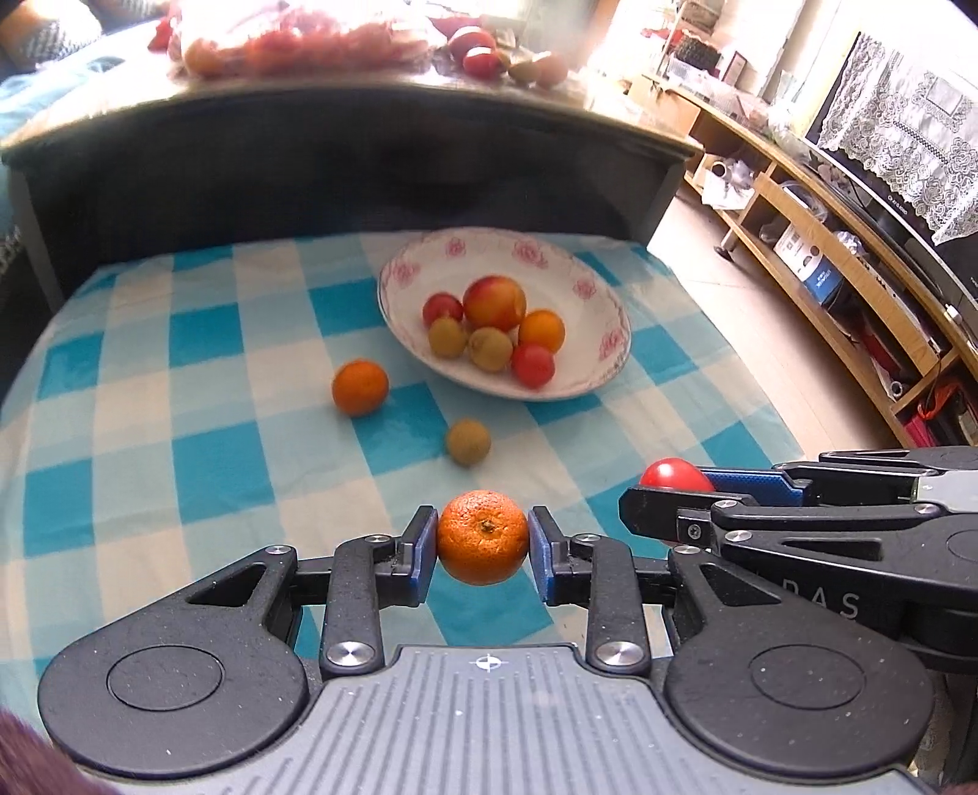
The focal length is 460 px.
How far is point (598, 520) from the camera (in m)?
0.261
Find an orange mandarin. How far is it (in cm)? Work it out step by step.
Pixel: (483, 537)
Edge pixels: (482, 490), (482, 586)
Apparent size = 586 - 490 = 96 px
Actual size ~ 3.1 cm
Distance from the camera = focal length * actual size / apparent size = 460 * 3.1 / 96 = 14.9 cm
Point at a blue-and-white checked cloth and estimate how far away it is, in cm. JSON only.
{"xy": [202, 392], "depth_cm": 24.5}
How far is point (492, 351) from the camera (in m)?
0.287
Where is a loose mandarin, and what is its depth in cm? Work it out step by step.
Pixel: (359, 387)
Edge pixels: (333, 400), (387, 373)
Apparent size = sqrt((387 - 333)**2 + (400 - 373)**2) = 60 px
Actual size ~ 3.5 cm
Distance from the camera = focal length * actual size / apparent size = 460 * 3.5 / 60 = 26.8 cm
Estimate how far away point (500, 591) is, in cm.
22.4
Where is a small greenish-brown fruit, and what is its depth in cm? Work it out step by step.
Pixel: (468, 442)
Edge pixels: (451, 459), (484, 425)
Apparent size = sqrt((484 - 451)**2 + (459 - 425)**2) = 47 px
Actual size ~ 2.6 cm
Distance from the camera = focal length * actual size / apparent size = 460 * 2.6 / 47 = 25.4 cm
